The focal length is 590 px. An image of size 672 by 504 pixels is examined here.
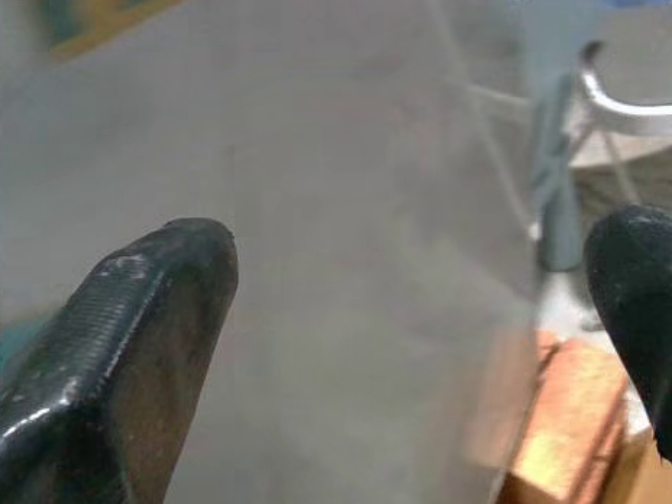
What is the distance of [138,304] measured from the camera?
0.229 feet

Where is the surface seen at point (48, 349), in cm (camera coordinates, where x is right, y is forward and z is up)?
(-3.1, 6.6, -1.0)

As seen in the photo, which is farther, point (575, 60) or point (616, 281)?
point (575, 60)

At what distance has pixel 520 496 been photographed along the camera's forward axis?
0.70 metres

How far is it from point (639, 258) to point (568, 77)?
2.716 ft

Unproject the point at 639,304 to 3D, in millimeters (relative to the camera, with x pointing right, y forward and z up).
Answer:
(43, 81, -8)

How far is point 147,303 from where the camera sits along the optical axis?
0.231 ft

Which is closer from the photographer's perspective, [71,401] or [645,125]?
[71,401]

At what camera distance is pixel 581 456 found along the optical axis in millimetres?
666

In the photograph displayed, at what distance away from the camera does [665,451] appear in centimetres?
7.7

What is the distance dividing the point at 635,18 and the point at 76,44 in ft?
3.26

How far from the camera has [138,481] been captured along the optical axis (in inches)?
2.76

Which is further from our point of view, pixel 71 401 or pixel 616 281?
pixel 616 281

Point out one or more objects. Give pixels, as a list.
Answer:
- grey door (343, 158)

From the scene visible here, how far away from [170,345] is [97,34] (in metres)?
0.12

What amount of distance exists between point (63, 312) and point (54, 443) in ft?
0.06

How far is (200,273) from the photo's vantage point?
0.09m

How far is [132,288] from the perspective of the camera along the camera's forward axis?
72 mm
